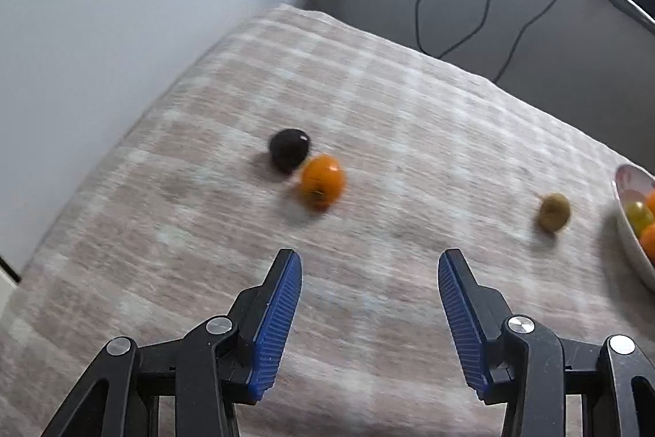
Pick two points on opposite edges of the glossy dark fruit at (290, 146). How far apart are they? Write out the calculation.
Real size ≈ 2.4 cm
Edges: (272, 162), (306, 134)
Size in pixels = √((306 − 272)² + (162 − 134)²) = 44 px
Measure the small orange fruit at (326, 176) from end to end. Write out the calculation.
Real size ≈ 2.5 cm
Edges: (303, 197), (340, 165)
Size in pixels = √((340 − 303)² + (197 − 165)²) = 49 px
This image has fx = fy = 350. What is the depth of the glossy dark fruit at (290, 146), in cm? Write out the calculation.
Distance from the camera = focal length × real size ÷ size in pixels = 350 × 2.4 ÷ 44 = 19.1 cm
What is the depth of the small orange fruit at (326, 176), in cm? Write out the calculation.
Distance from the camera = focal length × real size ÷ size in pixels = 350 × 2.5 ÷ 49 = 17.9 cm
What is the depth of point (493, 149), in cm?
28.2
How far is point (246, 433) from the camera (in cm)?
9.6
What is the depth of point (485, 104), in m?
0.331
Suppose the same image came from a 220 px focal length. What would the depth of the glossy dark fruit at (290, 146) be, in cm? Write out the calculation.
Distance from the camera = focal length × real size ÷ size in pixels = 220 × 2.4 ÷ 44 = 12.0 cm
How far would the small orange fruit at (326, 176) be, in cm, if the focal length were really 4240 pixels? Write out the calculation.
Distance from the camera = focal length × real size ÷ size in pixels = 4240 × 2.5 ÷ 49 = 216.3 cm
